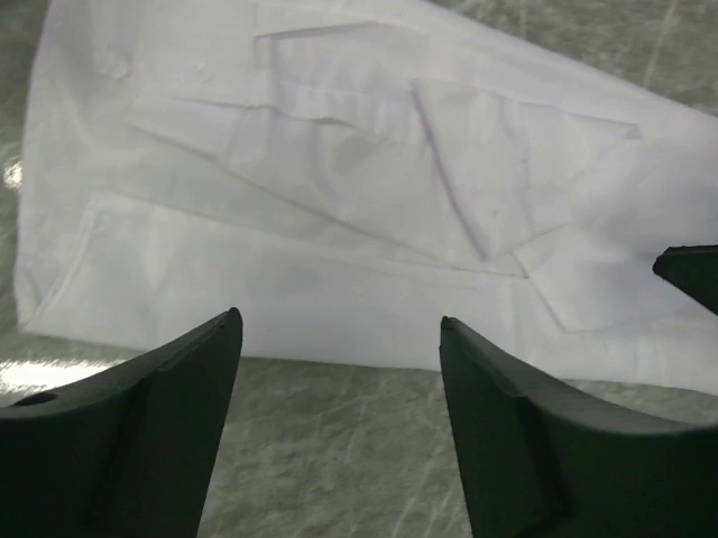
Operator: Ignoring left-right and up-down, how far ahead of the fingers along the approach axis is the white cloth located at <350, 170>?
Robot: About 0.161 m.
Operator: Are the gripper and the white cloth located at <350, 170> aligned to within 0.024 m? True or false?
Robot: False.
